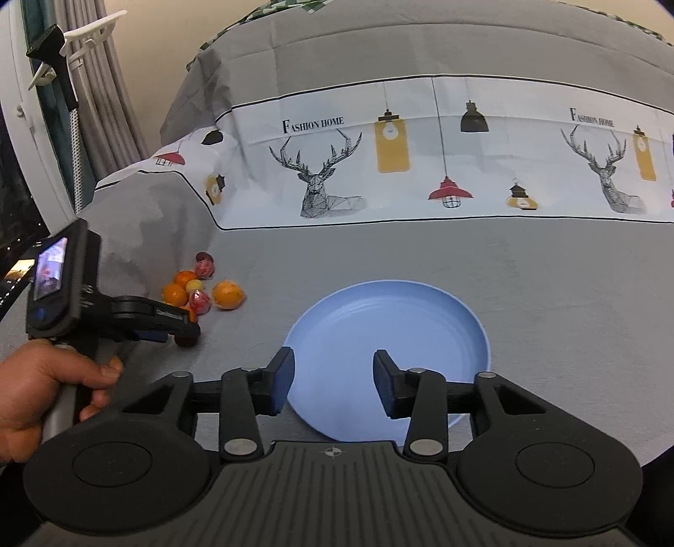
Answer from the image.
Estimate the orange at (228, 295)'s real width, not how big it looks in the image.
around 41 millimeters
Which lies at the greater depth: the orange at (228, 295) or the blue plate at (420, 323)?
the orange
